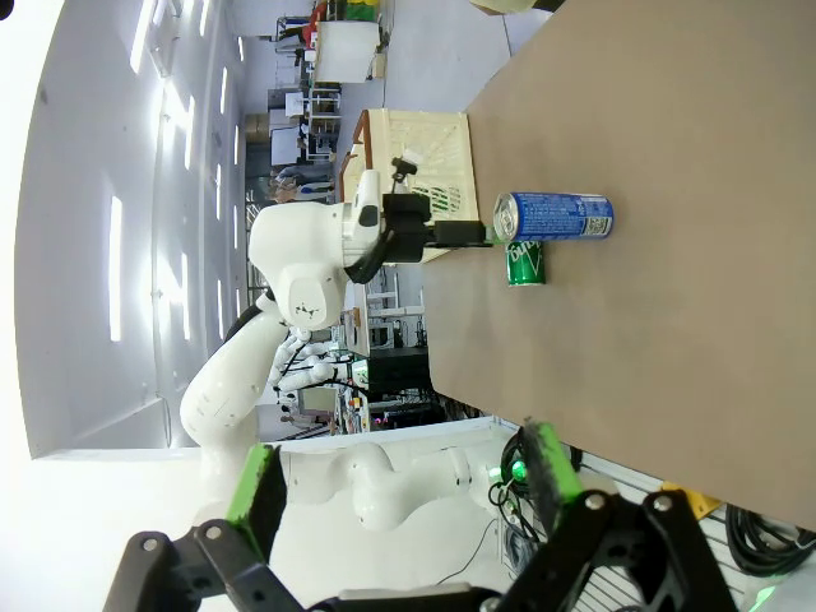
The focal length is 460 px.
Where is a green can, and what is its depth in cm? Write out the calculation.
Location: (523, 264)
Edge pixels: (506, 264), (543, 262)
Span in pixels = sqrt((543 - 506)^2 + (264 - 262)^2) = 37 px
Real span: about 5.3 cm
Depth = focal length * real span / span in pixels = 460 * 5.3 / 37 = 65.9 cm
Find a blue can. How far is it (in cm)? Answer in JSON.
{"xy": [555, 214], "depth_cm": 46.2}
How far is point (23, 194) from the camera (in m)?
1.763
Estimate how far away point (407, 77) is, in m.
3.834
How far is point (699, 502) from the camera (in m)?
0.445
